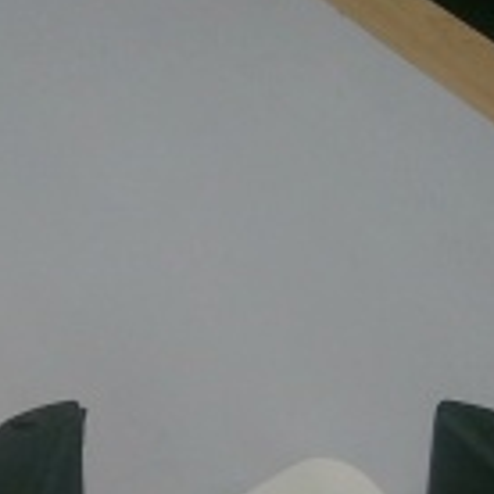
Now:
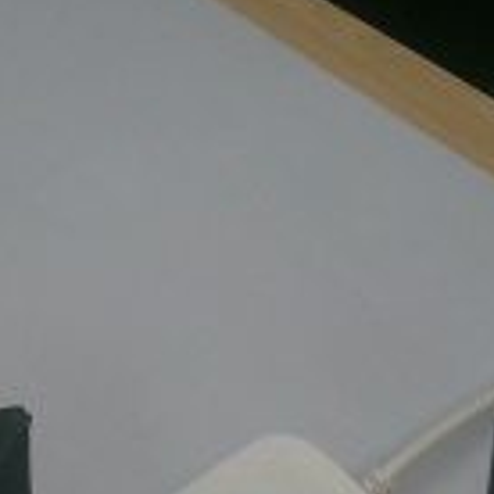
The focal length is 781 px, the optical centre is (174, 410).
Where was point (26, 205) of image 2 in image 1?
[56, 177]
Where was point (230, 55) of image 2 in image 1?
[289, 29]
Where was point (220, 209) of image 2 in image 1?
[268, 196]
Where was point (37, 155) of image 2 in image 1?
[72, 123]
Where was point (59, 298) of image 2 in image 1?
[84, 283]
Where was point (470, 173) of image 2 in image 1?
out of view
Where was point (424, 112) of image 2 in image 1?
out of view
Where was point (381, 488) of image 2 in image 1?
out of view
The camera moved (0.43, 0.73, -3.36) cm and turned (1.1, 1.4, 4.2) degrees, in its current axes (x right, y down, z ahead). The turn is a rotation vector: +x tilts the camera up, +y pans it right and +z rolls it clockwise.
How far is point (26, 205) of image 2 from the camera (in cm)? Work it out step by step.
Same point in image 1: (56, 177)
Lens distortion: small
Without the rotation = (56, 177) rotated by (-1.1, -1.4, -4.2) degrees = (21, 202)
Shift in x = 21 - 26 = -5 px, too small to triangulate
Depth ≈ 37.9 cm
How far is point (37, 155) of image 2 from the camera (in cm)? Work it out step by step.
Same point in image 1: (72, 123)
Lens distortion: small
Without the rotation = (72, 123) rotated by (-1.1, -1.4, -4.2) degrees = (33, 148)
Shift in y = 148 - 155 = -7 px, too small to triangulate
Depth ≈ 40.4 cm
